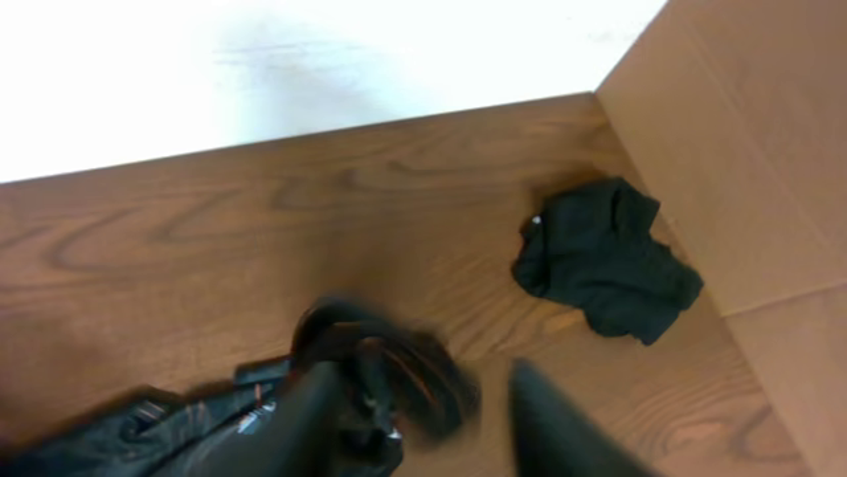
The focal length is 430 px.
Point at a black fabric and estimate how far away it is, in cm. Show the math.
Location: (592, 265)
Opposite edges: (540, 213), (687, 307)
Span in the image = √((687 - 540)² + (307 - 213)²) = 174 px
True span ≈ 21.8 cm
Distance from the camera = focal length · true span / span in the image = 430 · 21.8 / 174 = 53.9 cm
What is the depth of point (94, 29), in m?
0.365
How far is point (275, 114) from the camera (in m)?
0.534
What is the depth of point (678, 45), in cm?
58.0
